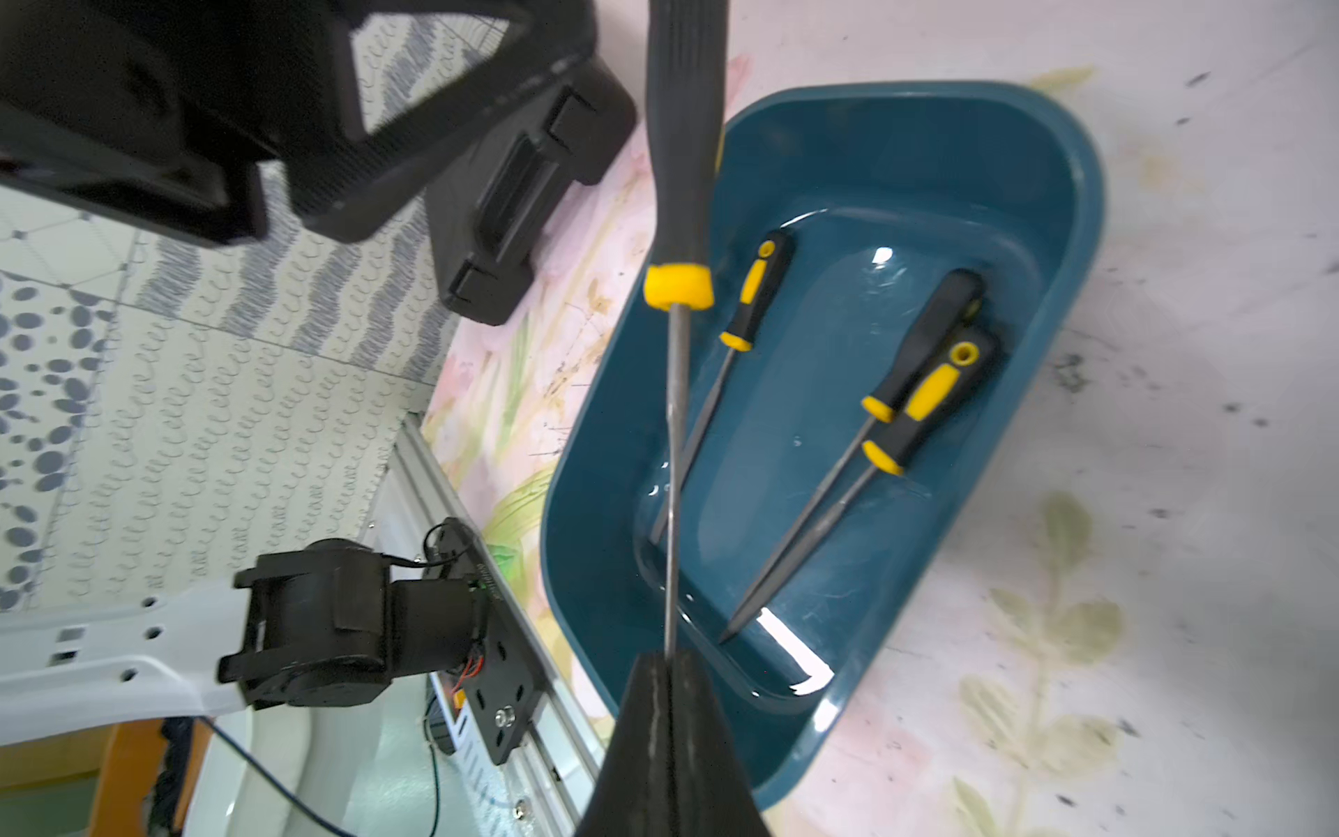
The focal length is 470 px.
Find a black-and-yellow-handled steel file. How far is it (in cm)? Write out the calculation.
Position in the image: (955, 370)
Edges: (765, 605), (987, 331)
Span in the image = sqrt((987 - 765)^2 + (605 - 331)^2) = 353 px
Actual span ≈ 14.3 cm
Depth = focal length * actual span / span in the image = 470 * 14.3 / 353 = 19.0 cm
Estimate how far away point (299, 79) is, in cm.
10.7
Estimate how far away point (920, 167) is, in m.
0.184
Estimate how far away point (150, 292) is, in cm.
42.1
